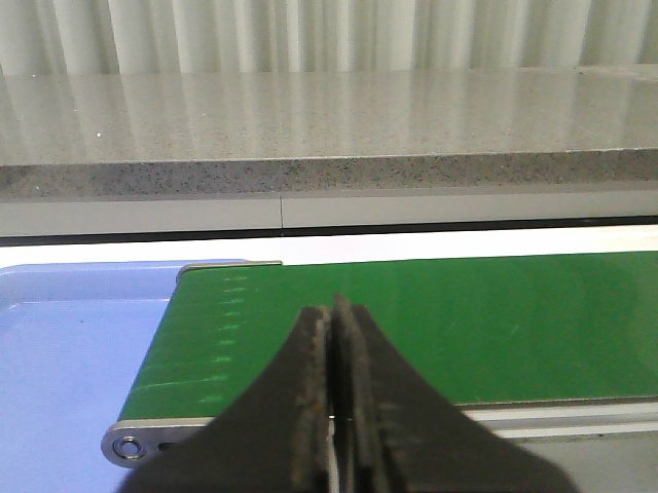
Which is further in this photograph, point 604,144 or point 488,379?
point 604,144

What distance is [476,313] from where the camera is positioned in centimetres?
32.2

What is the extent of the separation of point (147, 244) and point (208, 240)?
6.6 centimetres

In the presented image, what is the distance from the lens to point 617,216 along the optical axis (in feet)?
1.949

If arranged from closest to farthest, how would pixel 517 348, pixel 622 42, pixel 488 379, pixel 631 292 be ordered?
pixel 488 379, pixel 517 348, pixel 631 292, pixel 622 42

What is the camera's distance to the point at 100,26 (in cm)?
100.4

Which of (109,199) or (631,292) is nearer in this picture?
(631,292)

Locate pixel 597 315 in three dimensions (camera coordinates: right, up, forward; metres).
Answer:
(0.167, -0.058, 0.318)

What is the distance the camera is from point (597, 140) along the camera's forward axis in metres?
0.574

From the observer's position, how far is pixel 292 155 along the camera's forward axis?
546 millimetres

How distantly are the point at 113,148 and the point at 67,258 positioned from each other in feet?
0.436

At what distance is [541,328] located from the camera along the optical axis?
1.008ft

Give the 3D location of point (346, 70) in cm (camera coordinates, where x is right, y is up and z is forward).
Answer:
(3.6, 32.5, 107.0)

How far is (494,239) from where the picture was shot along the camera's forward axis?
54.7cm

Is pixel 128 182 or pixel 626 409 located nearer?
pixel 626 409

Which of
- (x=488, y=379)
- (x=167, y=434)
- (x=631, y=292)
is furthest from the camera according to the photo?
(x=631, y=292)

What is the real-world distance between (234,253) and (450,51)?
71.8 cm

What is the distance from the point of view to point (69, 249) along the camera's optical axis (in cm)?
56.1

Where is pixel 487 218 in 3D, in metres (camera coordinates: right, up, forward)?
(0.184, 0.006, 0.588)

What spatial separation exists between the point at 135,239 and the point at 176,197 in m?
0.077

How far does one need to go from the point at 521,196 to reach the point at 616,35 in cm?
68.3

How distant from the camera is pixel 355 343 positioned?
0.093 metres

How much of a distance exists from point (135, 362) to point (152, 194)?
0.219 meters
